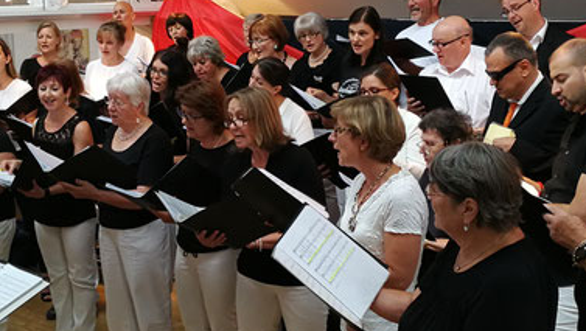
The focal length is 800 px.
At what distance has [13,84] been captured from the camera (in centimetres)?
527

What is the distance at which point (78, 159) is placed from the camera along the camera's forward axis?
3.39 metres

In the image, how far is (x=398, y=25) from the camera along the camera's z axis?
664cm

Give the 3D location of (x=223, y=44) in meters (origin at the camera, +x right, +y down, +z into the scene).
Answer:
(-0.65, -1.13, 7.35)

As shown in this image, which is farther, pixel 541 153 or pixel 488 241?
pixel 541 153

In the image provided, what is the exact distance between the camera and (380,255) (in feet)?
8.37

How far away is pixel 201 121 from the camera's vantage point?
11.1 ft

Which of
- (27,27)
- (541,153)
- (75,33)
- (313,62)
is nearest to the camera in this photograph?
(541,153)

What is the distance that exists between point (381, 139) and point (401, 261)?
1.29 ft

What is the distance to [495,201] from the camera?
72.4 inches

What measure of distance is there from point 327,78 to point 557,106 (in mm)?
1809

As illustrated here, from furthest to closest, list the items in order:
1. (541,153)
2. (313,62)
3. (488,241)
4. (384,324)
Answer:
(313,62) > (541,153) > (384,324) > (488,241)

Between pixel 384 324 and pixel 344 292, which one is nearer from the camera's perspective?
pixel 344 292

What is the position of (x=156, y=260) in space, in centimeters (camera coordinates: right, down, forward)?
(-66, 46, 381)

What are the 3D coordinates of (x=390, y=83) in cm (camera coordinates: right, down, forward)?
(44, -37, 359)

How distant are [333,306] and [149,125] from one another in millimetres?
2107

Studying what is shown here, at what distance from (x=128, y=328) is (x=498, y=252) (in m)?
2.59

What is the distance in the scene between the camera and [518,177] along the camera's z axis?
1.89 meters

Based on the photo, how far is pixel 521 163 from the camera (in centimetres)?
323

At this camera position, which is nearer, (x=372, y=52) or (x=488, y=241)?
(x=488, y=241)

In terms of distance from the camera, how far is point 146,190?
3.52 meters

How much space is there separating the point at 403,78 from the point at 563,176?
1.03 metres

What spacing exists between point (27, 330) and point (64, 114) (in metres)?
1.47
